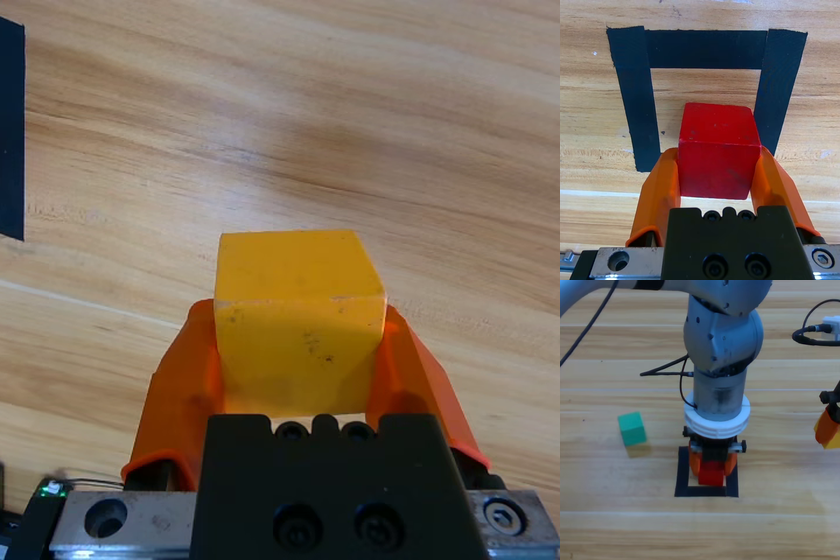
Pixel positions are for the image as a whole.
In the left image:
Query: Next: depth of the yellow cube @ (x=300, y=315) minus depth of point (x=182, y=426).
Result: 2.3 centimeters
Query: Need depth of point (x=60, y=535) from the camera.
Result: 7.5 centimeters
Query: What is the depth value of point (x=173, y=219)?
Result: 22.9 centimeters
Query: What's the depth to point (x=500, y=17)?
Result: 18.3 centimeters
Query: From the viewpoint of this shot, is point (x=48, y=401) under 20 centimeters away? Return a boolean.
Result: False
